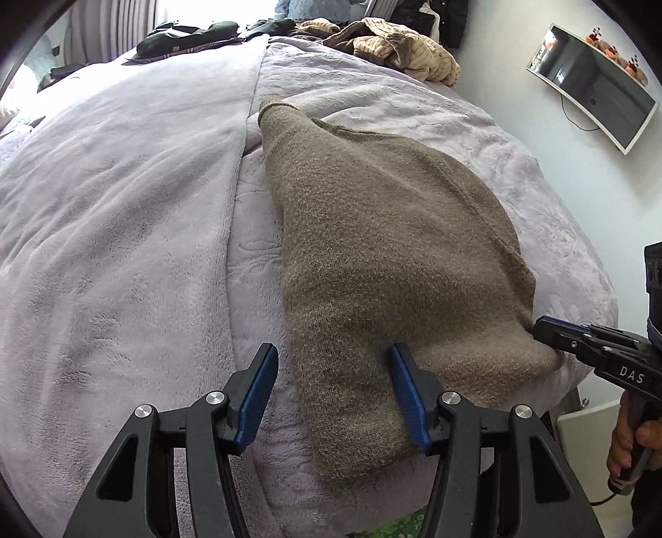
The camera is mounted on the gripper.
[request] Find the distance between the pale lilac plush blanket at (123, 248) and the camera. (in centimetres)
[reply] 13.8 centimetres
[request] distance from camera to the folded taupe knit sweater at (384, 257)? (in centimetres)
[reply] 12.8 centimetres
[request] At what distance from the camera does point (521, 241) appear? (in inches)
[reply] 10.2 inches
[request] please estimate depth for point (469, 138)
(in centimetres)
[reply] 41.4 centimetres
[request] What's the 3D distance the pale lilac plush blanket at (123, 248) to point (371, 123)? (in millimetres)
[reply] 359 millimetres
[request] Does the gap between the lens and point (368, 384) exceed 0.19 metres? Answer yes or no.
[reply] no
